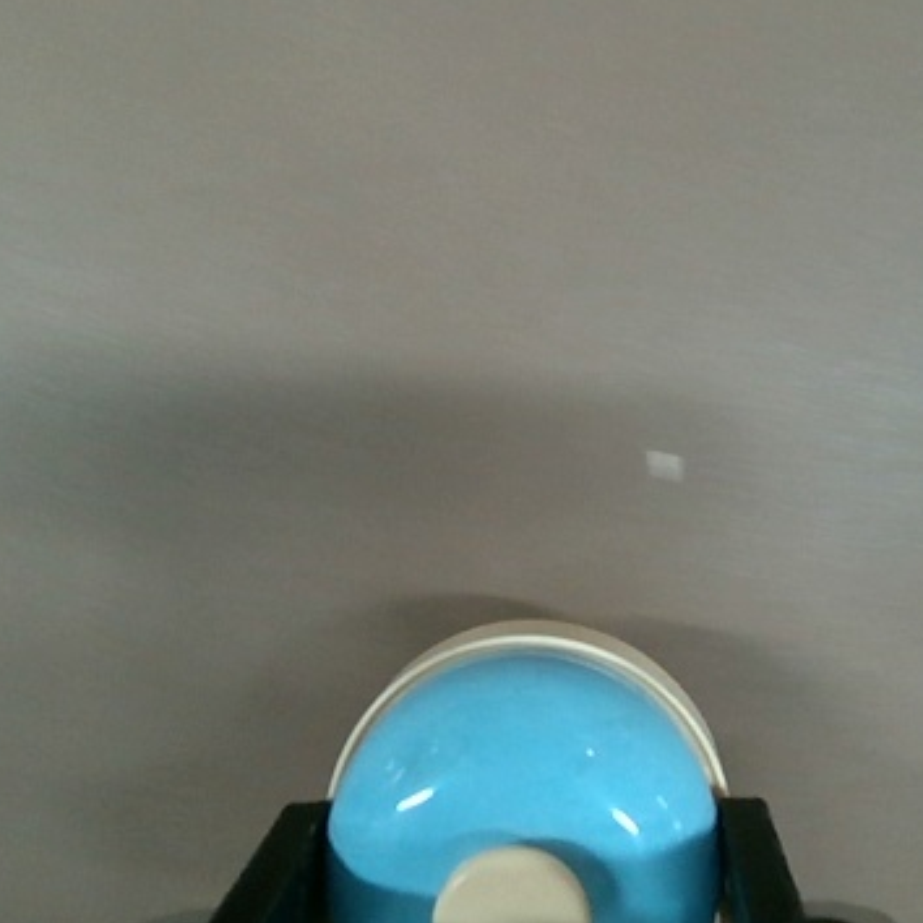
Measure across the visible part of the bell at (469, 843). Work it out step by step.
Real size ~ 5.2 cm
Edge pixels: (330, 832), (717, 863)
Size in pixels = sqrt((717 - 330)**2 + (863 - 832)**2) = 388 px
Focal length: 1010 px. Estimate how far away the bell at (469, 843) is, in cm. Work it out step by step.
Distance from the camera = focal length * real size / size in pixels = 1010 * 5.2 / 388 = 13.5 cm
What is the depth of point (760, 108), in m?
0.190
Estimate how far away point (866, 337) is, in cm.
19.1
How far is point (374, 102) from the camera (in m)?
0.191
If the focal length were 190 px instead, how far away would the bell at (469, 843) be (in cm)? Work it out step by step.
Distance from the camera = focal length * real size / size in pixels = 190 * 5.2 / 388 = 2.5 cm
